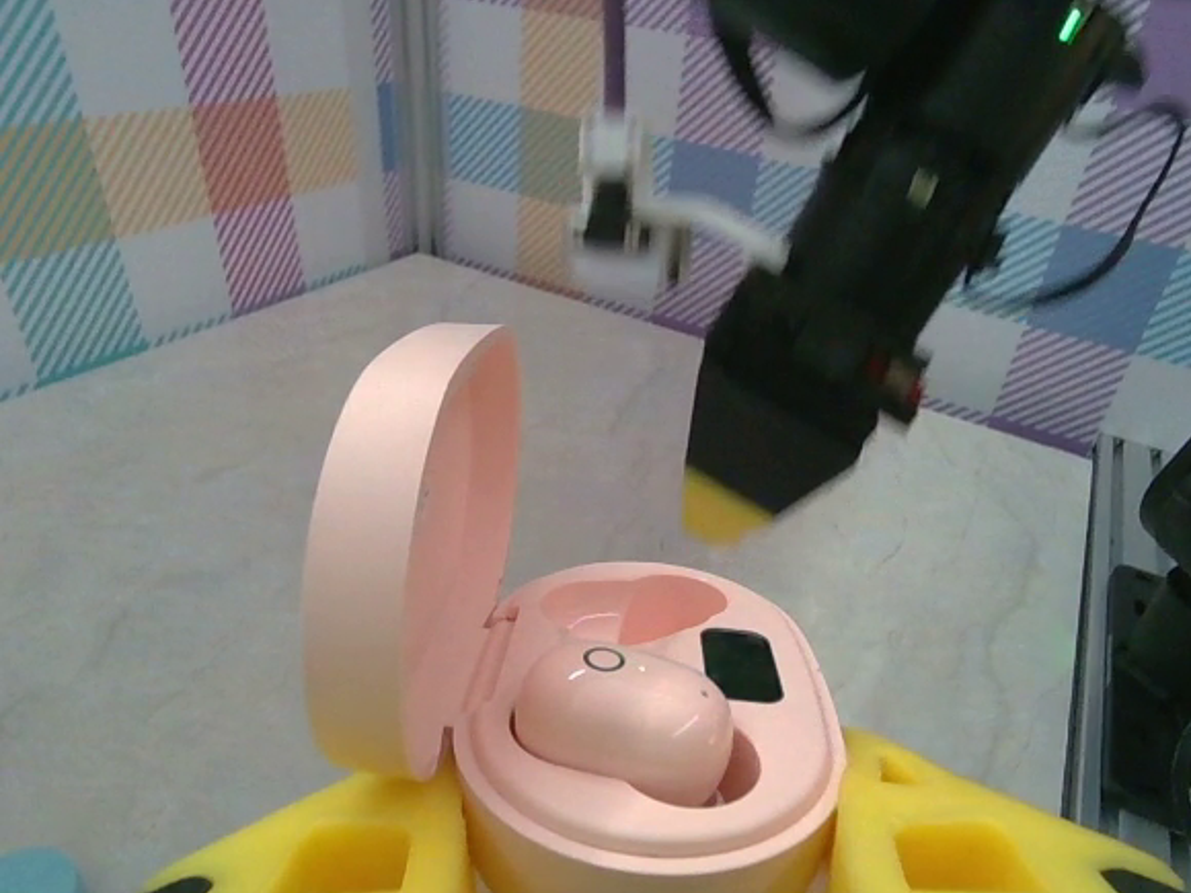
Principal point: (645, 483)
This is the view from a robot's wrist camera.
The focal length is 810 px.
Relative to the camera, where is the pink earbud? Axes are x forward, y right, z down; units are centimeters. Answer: (7.1, -0.1, 2.1)
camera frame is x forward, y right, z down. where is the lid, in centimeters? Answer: (5.6, -1.7, 0.4)
